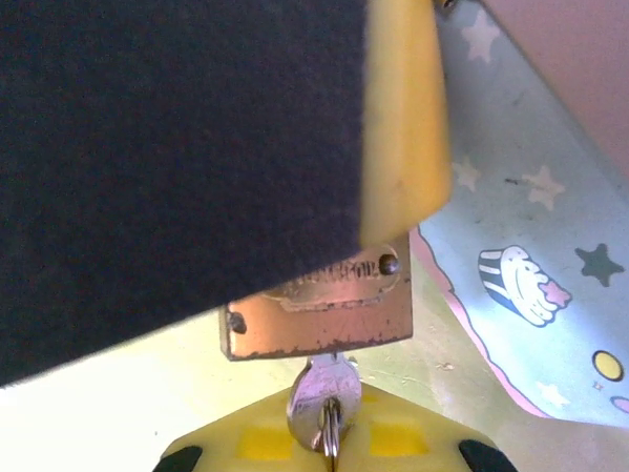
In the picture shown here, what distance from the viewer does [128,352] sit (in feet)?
0.355

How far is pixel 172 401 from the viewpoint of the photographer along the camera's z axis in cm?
10.5

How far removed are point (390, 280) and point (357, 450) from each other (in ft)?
0.087

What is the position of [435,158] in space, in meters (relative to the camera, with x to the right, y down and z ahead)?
(0.013, -0.008, 0.043)

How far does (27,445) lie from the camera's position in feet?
0.332

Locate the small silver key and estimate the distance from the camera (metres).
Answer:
(323, 395), 0.067 metres

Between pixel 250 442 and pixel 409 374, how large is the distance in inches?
2.12

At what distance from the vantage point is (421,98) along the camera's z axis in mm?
39

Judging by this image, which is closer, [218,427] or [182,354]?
[218,427]

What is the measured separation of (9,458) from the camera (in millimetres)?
100

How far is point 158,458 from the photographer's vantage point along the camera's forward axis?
10.2 centimetres

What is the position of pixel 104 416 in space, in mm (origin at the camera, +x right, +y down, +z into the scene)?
(-53, 46, 104)

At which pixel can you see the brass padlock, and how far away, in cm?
(319, 316), 5.7 cm

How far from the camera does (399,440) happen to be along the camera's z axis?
7.1 centimetres

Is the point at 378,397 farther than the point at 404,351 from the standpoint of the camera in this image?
No

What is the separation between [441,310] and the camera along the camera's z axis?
11.5 centimetres

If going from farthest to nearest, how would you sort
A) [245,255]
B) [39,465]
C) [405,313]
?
1. [39,465]
2. [405,313]
3. [245,255]

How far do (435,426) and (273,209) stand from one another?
0.055 meters

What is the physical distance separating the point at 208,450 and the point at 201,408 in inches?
1.81
